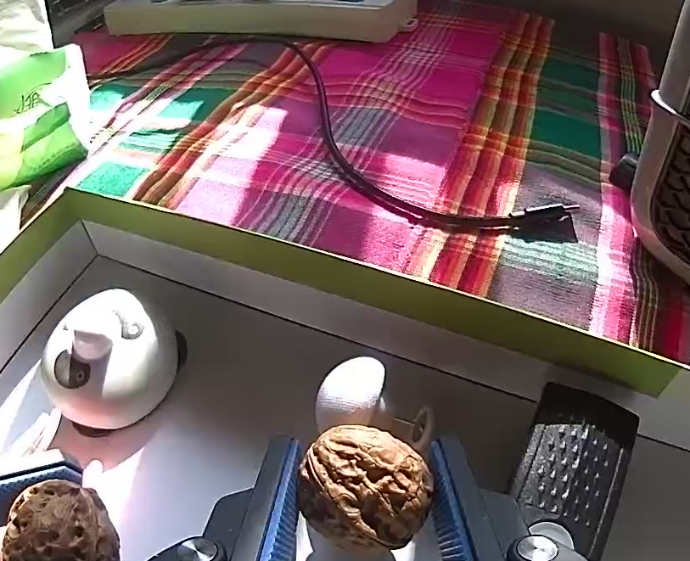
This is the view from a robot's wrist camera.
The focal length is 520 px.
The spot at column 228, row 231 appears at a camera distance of 0.148 m.
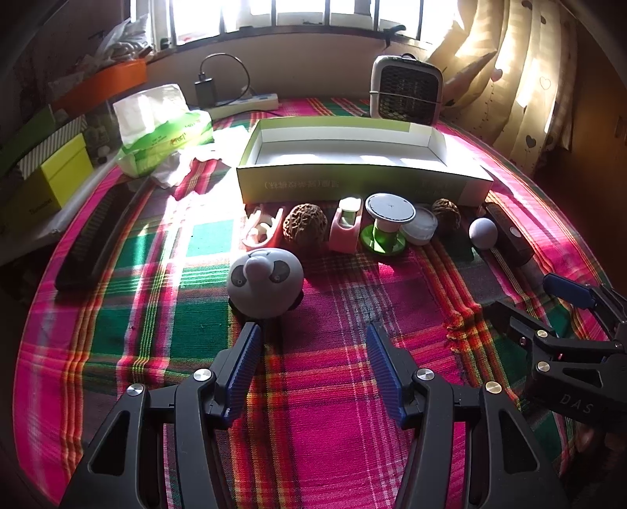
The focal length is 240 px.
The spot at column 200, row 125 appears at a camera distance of 0.270 m.
